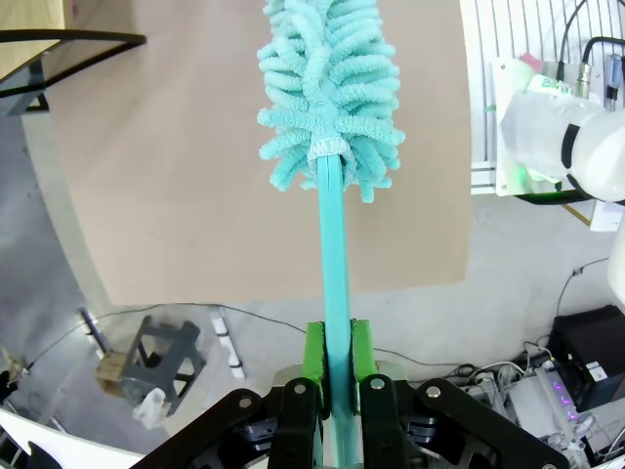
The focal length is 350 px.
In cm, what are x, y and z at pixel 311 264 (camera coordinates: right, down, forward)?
(-0.8, 3.3, 49.9)

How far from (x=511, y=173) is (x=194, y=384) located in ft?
6.698

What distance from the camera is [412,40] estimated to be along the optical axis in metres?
0.360

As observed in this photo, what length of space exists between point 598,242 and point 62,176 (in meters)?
2.663

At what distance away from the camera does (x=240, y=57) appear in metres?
0.381

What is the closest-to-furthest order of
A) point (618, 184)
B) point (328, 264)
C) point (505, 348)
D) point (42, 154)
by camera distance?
point (328, 264) → point (618, 184) → point (42, 154) → point (505, 348)

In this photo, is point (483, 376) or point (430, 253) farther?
point (483, 376)

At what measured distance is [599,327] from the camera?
1413mm

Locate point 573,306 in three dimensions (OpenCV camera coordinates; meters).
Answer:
(1.381, 0.352, 1.532)

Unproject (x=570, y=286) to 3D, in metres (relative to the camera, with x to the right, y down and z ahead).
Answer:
(1.302, 0.236, 1.480)

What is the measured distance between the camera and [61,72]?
0.388 meters

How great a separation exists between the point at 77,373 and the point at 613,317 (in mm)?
3150

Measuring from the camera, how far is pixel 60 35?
21.7cm

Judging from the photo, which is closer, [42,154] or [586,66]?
[586,66]

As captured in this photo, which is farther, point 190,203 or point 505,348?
point 505,348

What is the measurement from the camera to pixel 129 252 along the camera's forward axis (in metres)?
0.512

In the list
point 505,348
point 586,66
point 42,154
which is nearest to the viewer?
point 586,66

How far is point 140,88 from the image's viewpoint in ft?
1.311

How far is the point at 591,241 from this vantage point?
1.366 metres

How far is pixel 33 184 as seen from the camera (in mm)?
1423

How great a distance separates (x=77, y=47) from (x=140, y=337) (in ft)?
5.231

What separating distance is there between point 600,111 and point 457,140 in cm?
19.9

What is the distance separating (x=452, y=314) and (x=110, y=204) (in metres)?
1.512
